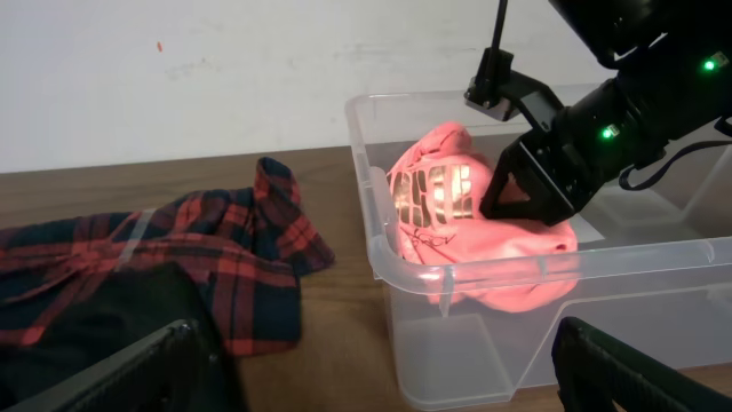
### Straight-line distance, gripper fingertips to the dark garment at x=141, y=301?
22.0 cm

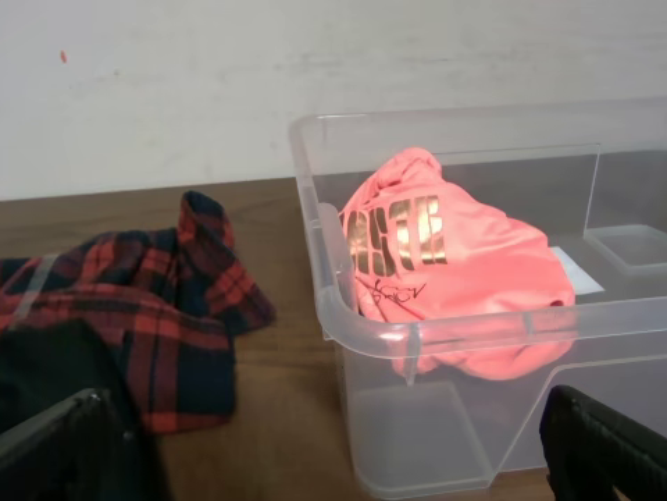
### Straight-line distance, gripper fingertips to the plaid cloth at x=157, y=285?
26.7 cm

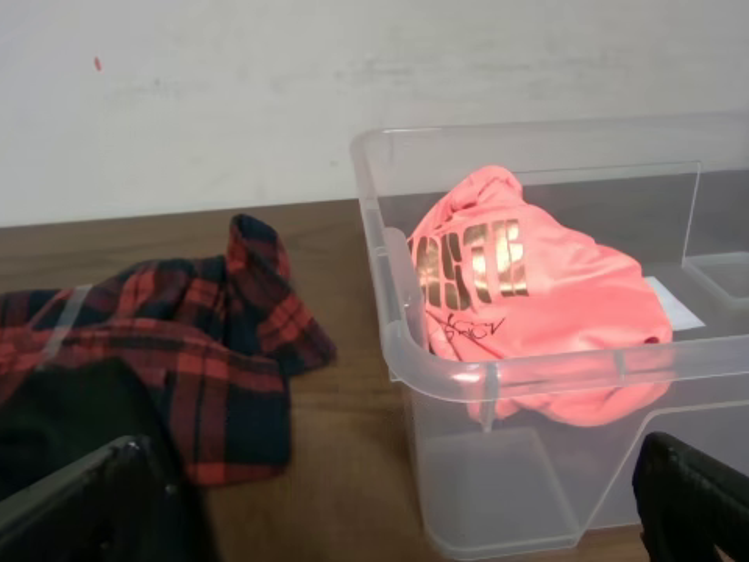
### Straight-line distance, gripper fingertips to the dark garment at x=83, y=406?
21.8 cm

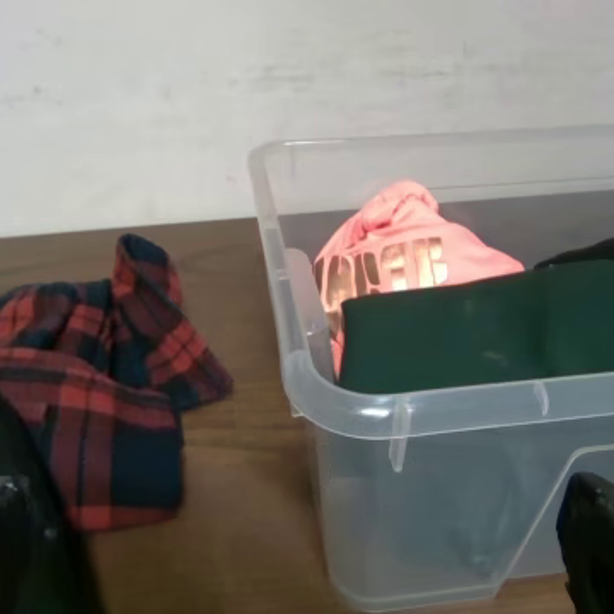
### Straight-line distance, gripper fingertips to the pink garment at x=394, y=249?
29.3 cm

